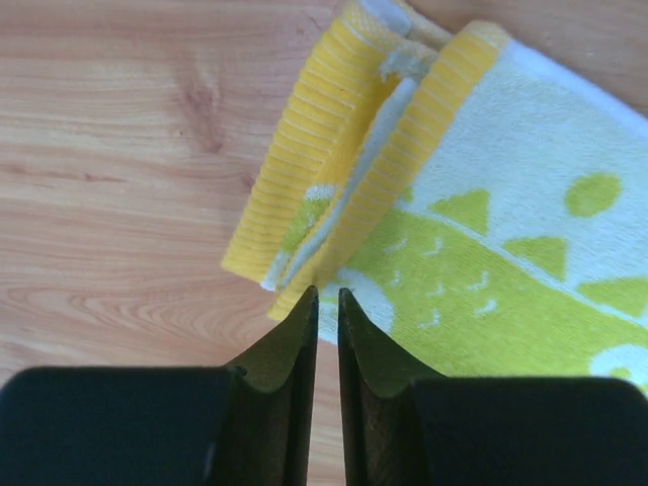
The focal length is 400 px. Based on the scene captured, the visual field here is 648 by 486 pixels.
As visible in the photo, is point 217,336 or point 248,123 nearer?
point 248,123

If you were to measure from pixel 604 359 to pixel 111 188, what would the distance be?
0.22 metres

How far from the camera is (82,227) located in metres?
0.19

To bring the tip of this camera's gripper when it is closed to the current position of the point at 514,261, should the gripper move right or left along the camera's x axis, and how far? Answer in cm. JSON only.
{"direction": "right", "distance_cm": 6.7}

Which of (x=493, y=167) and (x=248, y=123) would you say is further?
(x=248, y=123)

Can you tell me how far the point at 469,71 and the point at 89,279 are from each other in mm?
210

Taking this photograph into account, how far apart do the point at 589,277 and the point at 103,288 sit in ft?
0.75

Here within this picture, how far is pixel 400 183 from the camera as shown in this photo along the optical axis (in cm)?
12.9

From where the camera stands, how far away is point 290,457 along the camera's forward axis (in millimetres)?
62

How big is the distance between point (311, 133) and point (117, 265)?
0.14m

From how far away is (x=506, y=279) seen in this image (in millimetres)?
146

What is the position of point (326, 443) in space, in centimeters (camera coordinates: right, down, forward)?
(-0.3, 12.8, 25.4)

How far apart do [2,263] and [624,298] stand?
30.2 cm

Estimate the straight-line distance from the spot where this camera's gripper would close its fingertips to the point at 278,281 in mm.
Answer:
27

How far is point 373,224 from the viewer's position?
0.451ft

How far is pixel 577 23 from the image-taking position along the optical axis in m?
0.11

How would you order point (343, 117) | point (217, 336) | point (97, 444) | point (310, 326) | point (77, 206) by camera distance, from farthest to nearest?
point (217, 336), point (77, 206), point (343, 117), point (310, 326), point (97, 444)

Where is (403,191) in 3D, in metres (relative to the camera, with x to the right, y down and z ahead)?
(0.024, -0.018, 0.131)

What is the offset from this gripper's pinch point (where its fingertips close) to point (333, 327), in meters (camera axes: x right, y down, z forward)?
(0.002, 0.015, 0.020)

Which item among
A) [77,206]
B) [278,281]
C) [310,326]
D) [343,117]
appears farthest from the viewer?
[77,206]

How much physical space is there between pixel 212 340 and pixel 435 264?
13.6 centimetres

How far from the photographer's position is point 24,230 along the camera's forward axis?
0.20 m

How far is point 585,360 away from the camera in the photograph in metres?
0.16

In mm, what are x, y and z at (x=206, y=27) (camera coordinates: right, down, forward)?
(-42, -73, 131)

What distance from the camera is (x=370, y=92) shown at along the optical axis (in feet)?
0.40

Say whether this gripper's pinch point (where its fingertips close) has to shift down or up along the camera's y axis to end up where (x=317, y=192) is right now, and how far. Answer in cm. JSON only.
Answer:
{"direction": "up", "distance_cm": 3.9}

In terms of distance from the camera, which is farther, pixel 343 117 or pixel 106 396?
pixel 343 117
